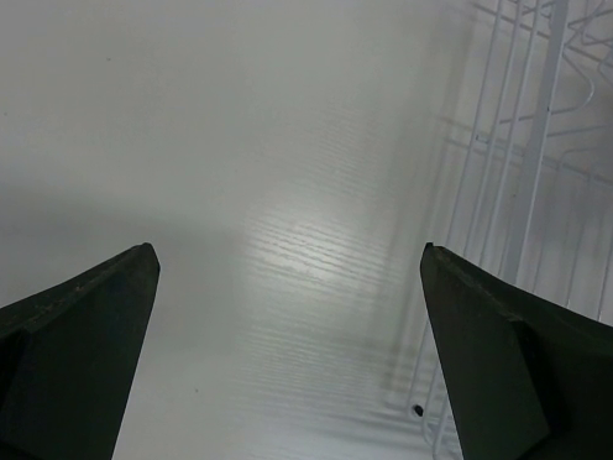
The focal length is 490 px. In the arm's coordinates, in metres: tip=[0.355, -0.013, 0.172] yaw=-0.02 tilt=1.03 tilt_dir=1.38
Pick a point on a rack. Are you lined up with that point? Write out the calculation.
Rack: at (571, 204)
Spot straight below the gripper: (226, 260)
Error right in the image: about 0.268 m
Error up in the image: about 0.040 m
Image right, in the arm's axes = (cos(yaw), sin(yaw)) = (cos(-0.02), sin(-0.02)) = (1.000, -0.020)
Image up, in the arm's axes = (-sin(yaw), cos(yaw)) = (0.020, 1.000)
Move = error right * image right + error up * image up = 0.268 * (1.000, -0.020) + 0.040 * (0.020, 1.000) = (0.269, 0.035) m
New position = tip + move = (0.355, -0.013) + (0.269, 0.035) = (0.624, 0.022) m
Length of the move = sqrt(0.269^2 + 0.035^2) = 0.271 m
Lined up (within 0.02 m)? 0.271 >= 0.02, so no
